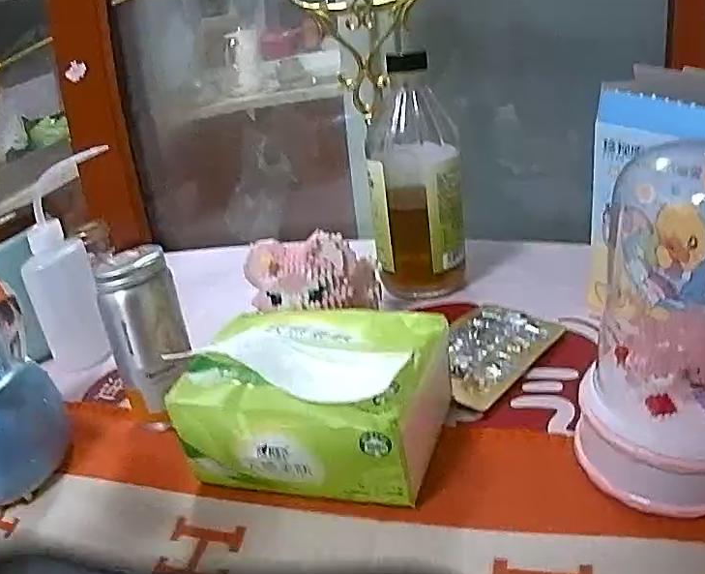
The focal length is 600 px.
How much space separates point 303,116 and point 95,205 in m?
0.30

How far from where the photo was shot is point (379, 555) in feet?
0.84

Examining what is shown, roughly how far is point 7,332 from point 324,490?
0.23 metres

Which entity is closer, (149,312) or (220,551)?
(220,551)

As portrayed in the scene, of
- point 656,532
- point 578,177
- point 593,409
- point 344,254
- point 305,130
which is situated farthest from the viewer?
point 305,130

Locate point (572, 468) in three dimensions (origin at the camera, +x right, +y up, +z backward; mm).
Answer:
(115, -93, -283)

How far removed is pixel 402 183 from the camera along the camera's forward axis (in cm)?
44.6

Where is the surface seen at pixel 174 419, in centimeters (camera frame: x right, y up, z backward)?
(-9.6, -6.4, -30.1)

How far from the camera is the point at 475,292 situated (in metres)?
0.48

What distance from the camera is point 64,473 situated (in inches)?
14.08

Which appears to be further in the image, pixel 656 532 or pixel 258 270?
pixel 258 270

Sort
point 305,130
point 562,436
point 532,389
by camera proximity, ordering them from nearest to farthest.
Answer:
point 562,436, point 532,389, point 305,130

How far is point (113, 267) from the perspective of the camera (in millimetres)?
355

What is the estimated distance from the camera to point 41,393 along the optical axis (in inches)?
13.95

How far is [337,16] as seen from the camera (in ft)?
1.88

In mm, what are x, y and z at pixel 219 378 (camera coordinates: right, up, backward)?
(-69, -44, -298)

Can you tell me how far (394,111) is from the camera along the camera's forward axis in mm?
443

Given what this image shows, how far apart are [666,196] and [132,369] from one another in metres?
0.32

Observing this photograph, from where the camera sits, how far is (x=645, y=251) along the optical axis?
0.748ft

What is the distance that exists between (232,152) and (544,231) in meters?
0.37

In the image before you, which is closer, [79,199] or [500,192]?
[500,192]

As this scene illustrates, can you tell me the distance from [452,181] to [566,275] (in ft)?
0.45

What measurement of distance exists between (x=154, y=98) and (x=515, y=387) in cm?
57.0
